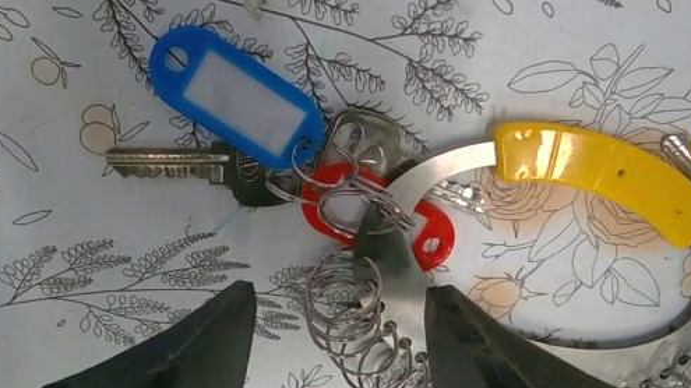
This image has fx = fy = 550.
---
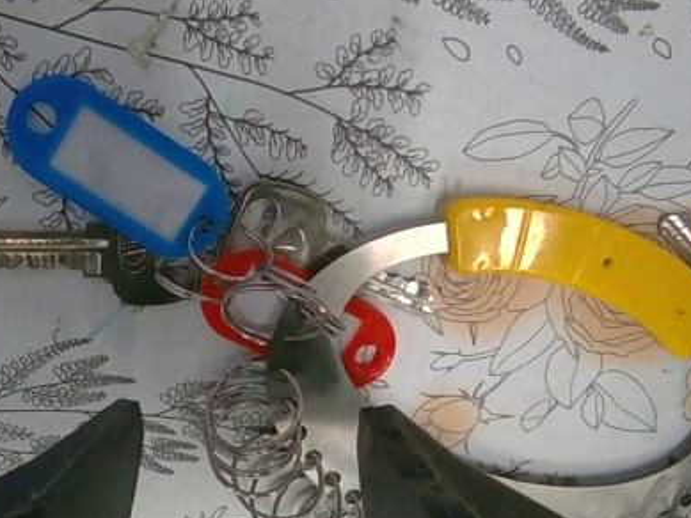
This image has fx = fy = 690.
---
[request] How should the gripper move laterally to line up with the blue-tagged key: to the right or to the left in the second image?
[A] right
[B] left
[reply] B
